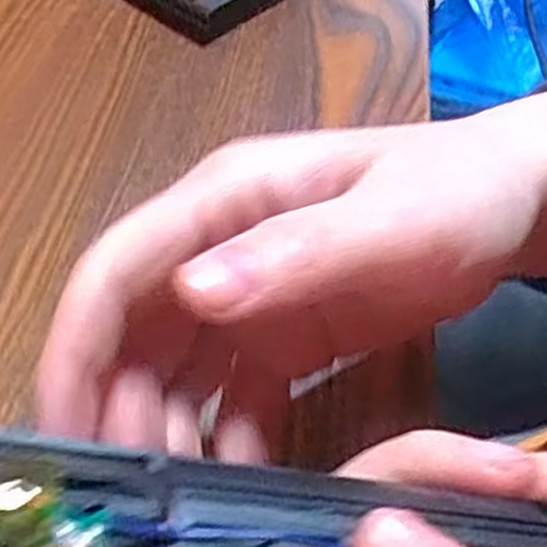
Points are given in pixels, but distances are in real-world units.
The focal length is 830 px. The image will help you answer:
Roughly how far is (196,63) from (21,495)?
275 millimetres

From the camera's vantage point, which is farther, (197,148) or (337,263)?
(197,148)

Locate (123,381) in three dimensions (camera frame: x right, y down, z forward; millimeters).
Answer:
(-32, 23, 179)

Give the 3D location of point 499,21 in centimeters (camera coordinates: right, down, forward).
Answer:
(33.2, -37.1, 121.7)

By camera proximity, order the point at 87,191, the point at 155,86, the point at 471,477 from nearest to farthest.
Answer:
the point at 471,477
the point at 87,191
the point at 155,86

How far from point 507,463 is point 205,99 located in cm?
23.6

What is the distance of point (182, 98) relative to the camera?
13.75 inches

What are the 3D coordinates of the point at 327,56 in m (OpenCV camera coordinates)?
(0.024, -0.097, 0.367)

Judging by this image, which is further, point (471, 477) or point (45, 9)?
point (45, 9)

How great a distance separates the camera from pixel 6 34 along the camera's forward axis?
37.7 centimetres

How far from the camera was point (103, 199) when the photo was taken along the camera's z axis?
0.31m

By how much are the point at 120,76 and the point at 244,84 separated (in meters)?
0.06

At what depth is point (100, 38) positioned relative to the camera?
0.38 m

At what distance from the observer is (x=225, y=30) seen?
37.6 centimetres

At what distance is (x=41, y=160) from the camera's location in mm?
324

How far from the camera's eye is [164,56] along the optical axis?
1.201ft

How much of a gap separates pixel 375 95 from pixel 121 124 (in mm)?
107

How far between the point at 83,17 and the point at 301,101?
0.401 feet

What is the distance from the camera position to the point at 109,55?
0.37 m

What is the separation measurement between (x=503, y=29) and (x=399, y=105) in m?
0.97

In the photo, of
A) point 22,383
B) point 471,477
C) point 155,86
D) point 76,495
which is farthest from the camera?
point 155,86

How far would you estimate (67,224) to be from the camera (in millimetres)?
299
